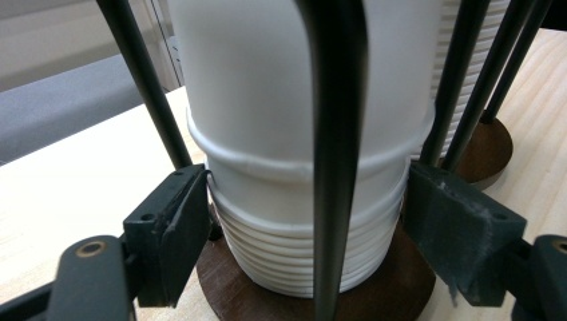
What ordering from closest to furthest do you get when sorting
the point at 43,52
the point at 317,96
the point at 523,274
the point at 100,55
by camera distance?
the point at 317,96
the point at 523,274
the point at 43,52
the point at 100,55

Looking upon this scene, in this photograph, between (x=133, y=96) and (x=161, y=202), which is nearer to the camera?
(x=161, y=202)

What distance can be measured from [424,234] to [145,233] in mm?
74

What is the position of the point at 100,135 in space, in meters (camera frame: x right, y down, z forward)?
(-0.146, -0.020, 0.230)

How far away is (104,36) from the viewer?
124.1 cm

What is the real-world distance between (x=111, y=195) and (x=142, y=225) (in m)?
0.140

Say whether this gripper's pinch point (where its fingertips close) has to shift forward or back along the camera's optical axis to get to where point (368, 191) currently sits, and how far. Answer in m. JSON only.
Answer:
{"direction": "back", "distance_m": 0.044}

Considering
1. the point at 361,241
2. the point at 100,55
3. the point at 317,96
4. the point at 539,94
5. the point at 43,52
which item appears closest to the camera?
the point at 317,96

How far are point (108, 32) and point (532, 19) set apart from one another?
148.9 cm

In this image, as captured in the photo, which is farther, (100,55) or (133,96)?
(133,96)

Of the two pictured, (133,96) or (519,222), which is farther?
(133,96)

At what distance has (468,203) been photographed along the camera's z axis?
0.223ft

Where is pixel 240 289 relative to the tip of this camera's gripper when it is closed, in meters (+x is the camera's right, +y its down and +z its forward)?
(-0.027, 0.043, 0.001)

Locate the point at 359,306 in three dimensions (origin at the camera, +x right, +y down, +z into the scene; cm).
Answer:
(2.8, 5.4, 10.6)

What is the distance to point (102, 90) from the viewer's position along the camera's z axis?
70.36 inches

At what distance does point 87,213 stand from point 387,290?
16.6 centimetres

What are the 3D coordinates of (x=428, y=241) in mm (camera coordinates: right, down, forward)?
(41, 23, 82)

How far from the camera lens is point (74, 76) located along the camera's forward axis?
1.959m

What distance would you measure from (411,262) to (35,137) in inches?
73.09

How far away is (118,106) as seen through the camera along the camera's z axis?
162.0 centimetres

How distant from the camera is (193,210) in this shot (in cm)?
8.0

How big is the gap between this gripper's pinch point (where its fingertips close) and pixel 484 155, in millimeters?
113

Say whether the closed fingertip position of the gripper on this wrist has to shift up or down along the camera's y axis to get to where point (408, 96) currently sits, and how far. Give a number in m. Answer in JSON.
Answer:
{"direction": "up", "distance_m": 0.020}

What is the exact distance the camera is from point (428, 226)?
0.081m

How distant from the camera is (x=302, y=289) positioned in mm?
98

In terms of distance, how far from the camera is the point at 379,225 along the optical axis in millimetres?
81

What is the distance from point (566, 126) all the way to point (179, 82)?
5.315 feet
